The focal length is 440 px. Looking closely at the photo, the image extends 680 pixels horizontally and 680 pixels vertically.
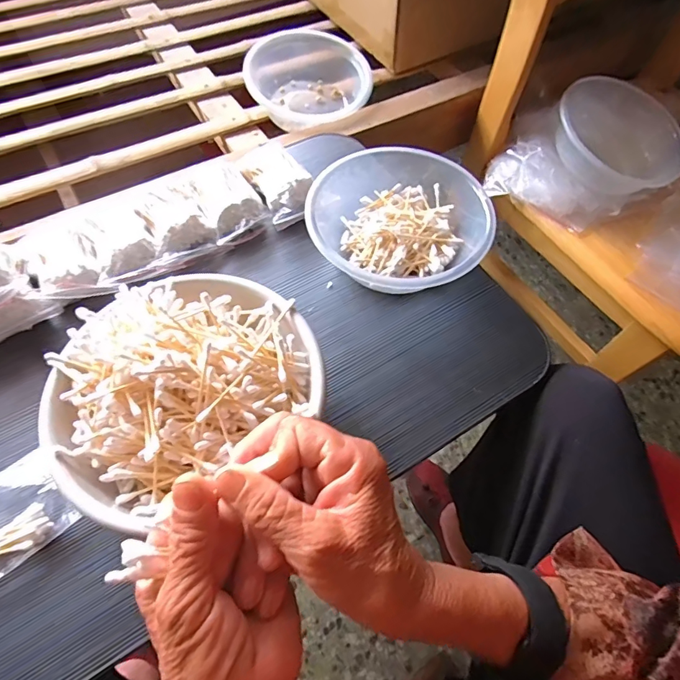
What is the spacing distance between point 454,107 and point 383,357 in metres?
0.416

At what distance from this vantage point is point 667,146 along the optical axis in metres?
0.560

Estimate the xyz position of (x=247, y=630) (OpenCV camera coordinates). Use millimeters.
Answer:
(-44, 139, 211)

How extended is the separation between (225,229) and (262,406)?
0.217m

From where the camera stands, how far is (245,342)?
12.72 inches

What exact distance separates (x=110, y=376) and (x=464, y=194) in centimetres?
34.8

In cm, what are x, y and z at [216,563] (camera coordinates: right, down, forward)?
(-6.3, 11.4, 22.4)

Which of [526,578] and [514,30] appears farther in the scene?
[514,30]

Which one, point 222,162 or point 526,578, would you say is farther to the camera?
point 222,162

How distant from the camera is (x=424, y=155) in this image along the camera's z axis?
0.437m

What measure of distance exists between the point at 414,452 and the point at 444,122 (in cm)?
49.1

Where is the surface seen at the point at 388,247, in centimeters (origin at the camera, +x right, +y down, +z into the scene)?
(4.7, -9.0, 42.9)

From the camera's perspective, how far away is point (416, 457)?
37.6 cm

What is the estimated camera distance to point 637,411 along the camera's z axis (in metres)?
0.884

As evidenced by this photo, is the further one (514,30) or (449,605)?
(514,30)

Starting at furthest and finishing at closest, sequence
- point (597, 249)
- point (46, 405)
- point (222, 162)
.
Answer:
1. point (597, 249)
2. point (222, 162)
3. point (46, 405)

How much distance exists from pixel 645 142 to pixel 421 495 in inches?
24.52

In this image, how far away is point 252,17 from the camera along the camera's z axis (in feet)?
2.504

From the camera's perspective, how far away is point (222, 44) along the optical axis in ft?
2.414

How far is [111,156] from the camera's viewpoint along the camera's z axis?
0.563 m

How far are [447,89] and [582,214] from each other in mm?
251

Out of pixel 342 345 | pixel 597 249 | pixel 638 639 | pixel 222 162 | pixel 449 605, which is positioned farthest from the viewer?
pixel 597 249

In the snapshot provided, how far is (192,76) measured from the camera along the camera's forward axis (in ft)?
2.232
